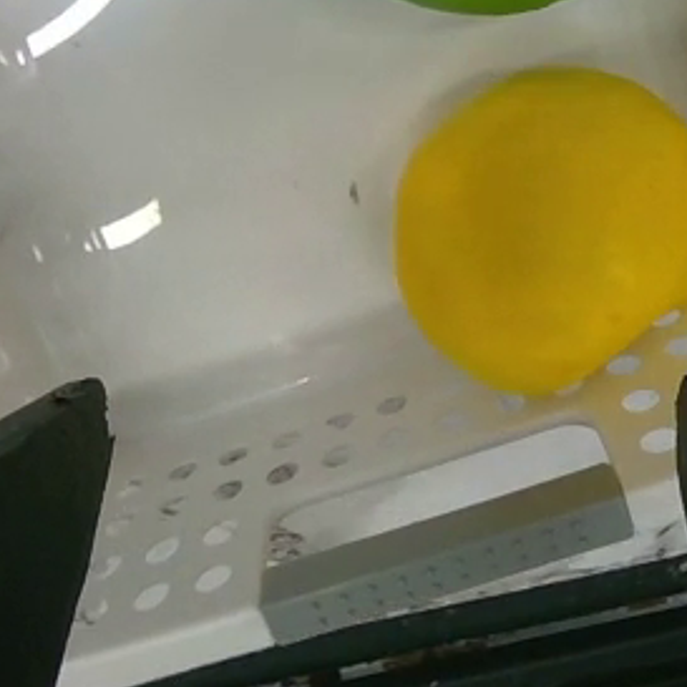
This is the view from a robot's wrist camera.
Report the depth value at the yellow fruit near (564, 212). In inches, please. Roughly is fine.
8 inches
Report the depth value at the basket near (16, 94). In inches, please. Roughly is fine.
10 inches
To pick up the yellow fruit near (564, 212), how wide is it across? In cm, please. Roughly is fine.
7 centimetres
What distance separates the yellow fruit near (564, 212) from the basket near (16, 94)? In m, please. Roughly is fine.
0.14 metres
